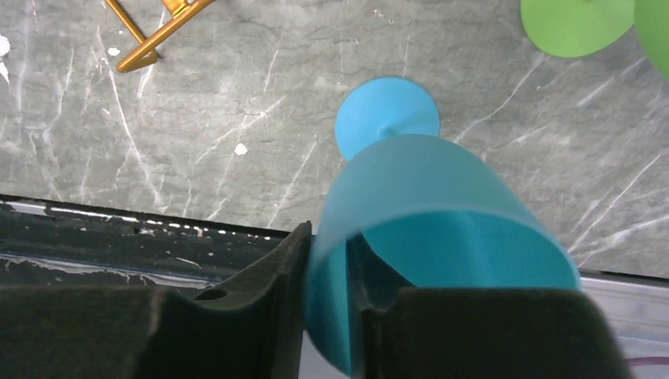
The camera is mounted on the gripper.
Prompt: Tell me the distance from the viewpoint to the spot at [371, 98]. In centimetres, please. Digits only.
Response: 23.8

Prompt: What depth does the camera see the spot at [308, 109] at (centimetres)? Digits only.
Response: 24.6

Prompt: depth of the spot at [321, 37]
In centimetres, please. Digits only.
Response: 22.3

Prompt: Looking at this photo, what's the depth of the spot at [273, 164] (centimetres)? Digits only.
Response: 27.0

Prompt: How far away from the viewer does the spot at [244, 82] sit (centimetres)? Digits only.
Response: 24.0

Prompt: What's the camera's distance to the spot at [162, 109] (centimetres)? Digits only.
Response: 25.2

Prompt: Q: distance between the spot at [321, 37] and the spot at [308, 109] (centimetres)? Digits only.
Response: 4.9

